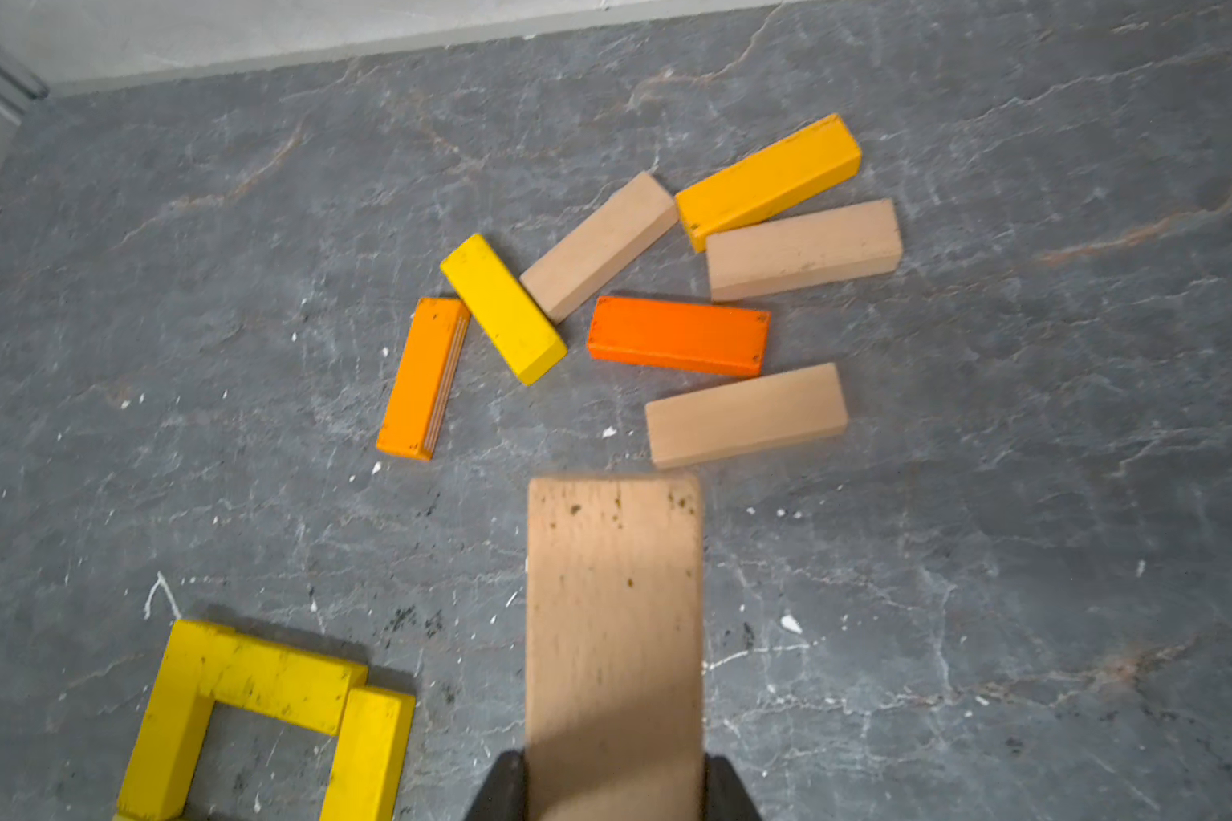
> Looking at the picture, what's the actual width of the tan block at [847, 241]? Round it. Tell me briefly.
It measures about 3cm.
